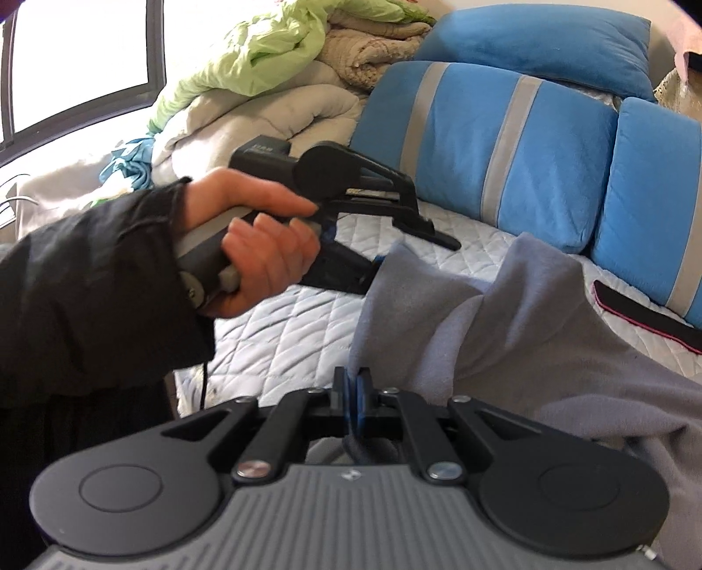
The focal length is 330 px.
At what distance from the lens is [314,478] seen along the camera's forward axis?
5.4 centimetres

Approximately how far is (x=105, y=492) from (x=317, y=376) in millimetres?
244

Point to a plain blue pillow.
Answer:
(540, 44)

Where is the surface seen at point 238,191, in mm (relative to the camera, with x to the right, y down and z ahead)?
(-66, -64, 182)

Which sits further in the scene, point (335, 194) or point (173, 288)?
point (335, 194)

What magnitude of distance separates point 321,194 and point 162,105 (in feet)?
2.952

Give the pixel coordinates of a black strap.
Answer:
(650, 316)

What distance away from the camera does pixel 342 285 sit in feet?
0.853

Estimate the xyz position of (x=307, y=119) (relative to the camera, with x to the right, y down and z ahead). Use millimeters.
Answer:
(-91, -400, 653)

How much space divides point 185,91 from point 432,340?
76.3cm

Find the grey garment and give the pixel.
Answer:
(549, 342)

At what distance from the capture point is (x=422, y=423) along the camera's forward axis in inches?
3.01

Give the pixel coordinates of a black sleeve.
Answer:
[88, 290]

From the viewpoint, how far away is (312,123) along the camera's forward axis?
68.3 cm

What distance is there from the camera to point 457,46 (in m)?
0.596

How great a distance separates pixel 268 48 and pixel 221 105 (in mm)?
169

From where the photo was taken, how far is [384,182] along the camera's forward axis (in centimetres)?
21.2

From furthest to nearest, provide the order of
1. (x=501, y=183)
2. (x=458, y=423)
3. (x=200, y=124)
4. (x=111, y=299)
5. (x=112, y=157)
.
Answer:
(x=112, y=157) → (x=200, y=124) → (x=501, y=183) → (x=111, y=299) → (x=458, y=423)

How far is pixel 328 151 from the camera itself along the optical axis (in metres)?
0.200

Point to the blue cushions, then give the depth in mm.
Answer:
[505, 145], 502 mm

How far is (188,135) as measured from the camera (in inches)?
24.83

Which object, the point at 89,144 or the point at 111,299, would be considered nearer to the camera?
the point at 111,299
